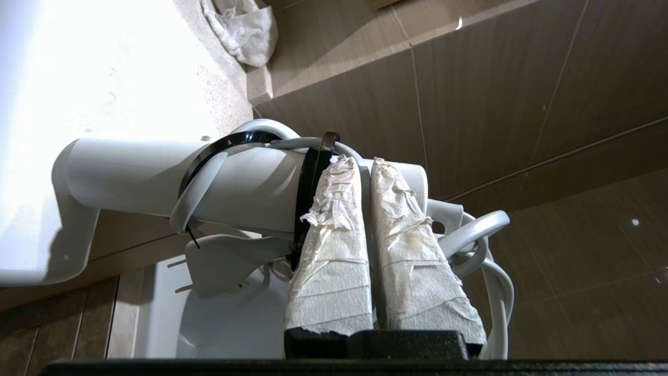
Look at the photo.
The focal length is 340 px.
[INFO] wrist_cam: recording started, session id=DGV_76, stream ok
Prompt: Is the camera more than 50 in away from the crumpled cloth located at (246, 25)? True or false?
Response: False.

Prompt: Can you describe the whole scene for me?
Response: A gripper with two fingers wrapped in pale, wrinkled tape is at a white hair dryer whose grey cord is looped around it. Behind it are a bright pale surface, a white crumpled item near the top, and brown tiled surfaces. The setting looks like a bathroom.

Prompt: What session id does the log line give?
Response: DGV_76

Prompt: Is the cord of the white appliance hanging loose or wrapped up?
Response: It is wrapped around the appliance in loops.

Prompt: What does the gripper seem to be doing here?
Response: It seems to be gripping or picking up a white hair dryer with its cord.

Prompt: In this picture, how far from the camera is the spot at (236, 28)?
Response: 22.9 in.

